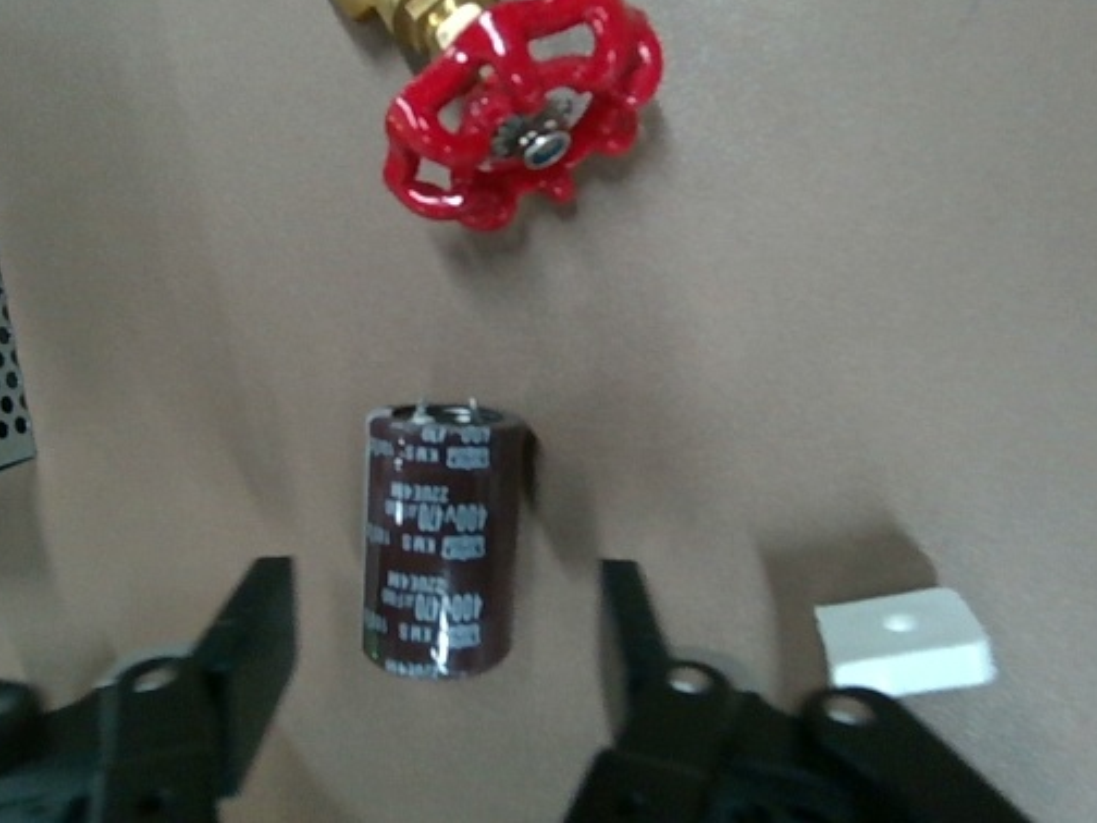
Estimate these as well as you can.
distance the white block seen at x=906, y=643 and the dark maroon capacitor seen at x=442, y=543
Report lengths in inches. 3.2
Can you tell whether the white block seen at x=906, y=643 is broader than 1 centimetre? yes
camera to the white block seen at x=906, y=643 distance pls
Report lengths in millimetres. 142
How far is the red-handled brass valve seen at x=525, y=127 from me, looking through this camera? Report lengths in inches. 5.5
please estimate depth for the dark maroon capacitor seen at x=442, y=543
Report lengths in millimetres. 150
